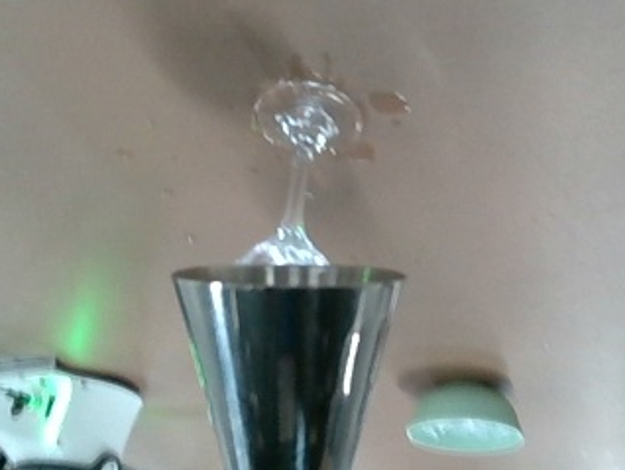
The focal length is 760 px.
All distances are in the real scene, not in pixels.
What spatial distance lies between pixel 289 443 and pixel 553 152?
0.403 m

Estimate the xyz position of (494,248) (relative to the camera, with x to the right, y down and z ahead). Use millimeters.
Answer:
(145, 11, 603)

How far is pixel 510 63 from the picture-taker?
423 mm

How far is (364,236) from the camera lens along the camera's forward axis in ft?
1.994

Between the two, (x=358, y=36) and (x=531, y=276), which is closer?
(x=358, y=36)

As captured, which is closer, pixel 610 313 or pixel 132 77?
pixel 132 77

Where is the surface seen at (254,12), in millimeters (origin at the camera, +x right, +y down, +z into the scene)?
(-31, -118, 411)

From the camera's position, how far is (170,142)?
52.3 centimetres

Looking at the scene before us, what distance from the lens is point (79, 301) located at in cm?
77.9

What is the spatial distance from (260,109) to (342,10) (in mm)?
97

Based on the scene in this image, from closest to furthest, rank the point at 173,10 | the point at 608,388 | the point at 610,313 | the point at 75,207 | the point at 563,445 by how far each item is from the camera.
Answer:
the point at 173,10, the point at 75,207, the point at 610,313, the point at 608,388, the point at 563,445

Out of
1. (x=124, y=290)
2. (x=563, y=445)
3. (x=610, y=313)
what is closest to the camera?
(x=610, y=313)

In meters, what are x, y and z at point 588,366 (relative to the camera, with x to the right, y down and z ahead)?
(0.297, 0.142, 0.803)

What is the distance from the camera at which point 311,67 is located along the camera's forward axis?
1.455 feet

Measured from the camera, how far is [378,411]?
3.334ft

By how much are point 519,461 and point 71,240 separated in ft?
2.668

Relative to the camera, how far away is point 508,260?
0.620 metres

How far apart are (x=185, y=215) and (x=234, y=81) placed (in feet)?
0.568

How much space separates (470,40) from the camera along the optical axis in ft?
1.350

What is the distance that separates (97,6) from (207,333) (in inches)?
13.20

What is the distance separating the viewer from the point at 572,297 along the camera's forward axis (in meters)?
0.666

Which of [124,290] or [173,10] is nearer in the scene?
[173,10]

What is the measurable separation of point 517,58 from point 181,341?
1.790ft
